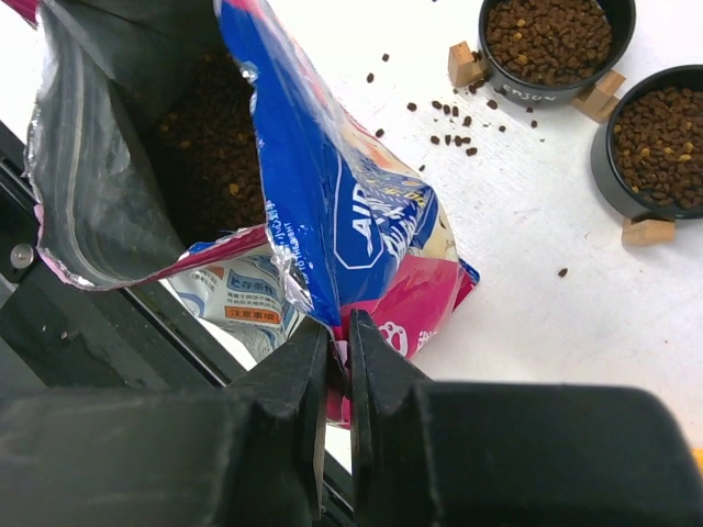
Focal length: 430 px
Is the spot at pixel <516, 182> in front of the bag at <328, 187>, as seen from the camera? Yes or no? No
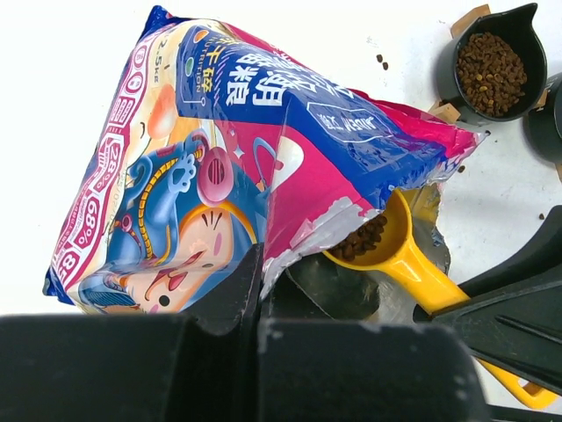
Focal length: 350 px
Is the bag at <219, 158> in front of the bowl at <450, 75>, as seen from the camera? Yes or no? Yes
